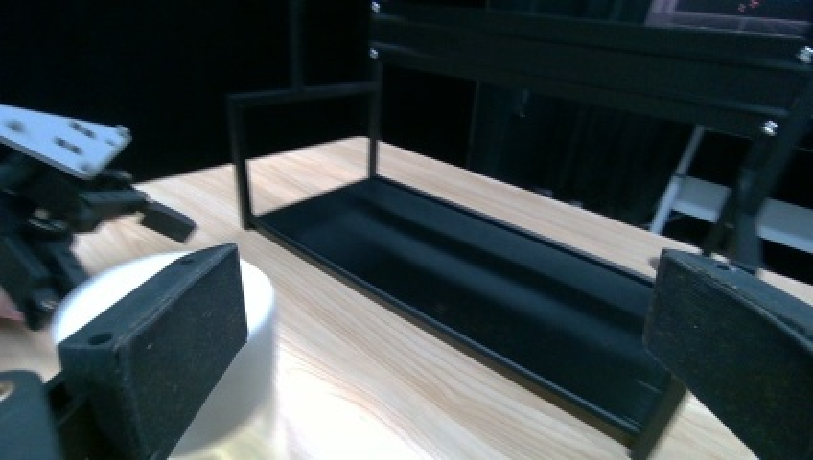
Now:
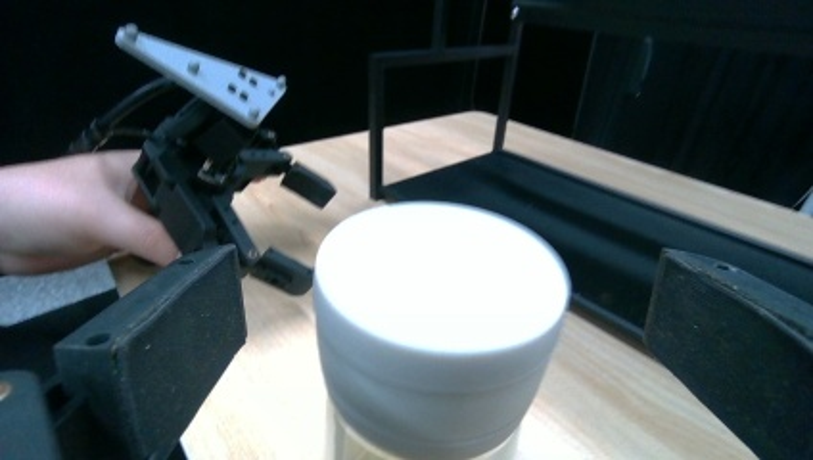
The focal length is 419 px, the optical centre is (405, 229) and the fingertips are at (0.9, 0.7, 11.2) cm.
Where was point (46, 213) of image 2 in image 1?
out of view
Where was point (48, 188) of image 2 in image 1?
out of view
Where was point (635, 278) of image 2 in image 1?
[472, 290]
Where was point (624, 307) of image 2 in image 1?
[454, 315]
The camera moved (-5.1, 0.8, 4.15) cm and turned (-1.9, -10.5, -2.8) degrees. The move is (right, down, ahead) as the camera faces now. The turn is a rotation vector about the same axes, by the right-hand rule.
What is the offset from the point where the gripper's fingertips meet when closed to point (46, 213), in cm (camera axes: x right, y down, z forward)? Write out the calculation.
Same point in image 1: out of view, so can't triangulate
Depth by eye ≈ 23.0 cm
Right of the camera ≈ -20.0 cm
Down from the camera ≈ -0.9 cm
Offset = (right, down, depth) − fingertips = (-20.0, -0.9, 23.0) − (0.9, 0.7, 11.2) = (-20.9, -1.6, 11.8) cm
Between the fingers? no
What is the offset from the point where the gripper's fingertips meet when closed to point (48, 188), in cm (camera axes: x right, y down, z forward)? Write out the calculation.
Same point in image 1: out of view, so can't triangulate
Depth by eye ≈ 23.1 cm
Right of the camera ≈ -19.9 cm
Down from the camera ≈ -2.3 cm
Offset = (right, down, depth) − fingertips = (-19.9, -2.3, 23.1) − (0.9, 0.7, 11.2) = (-20.8, -3.0, 11.9) cm
Between the fingers? no
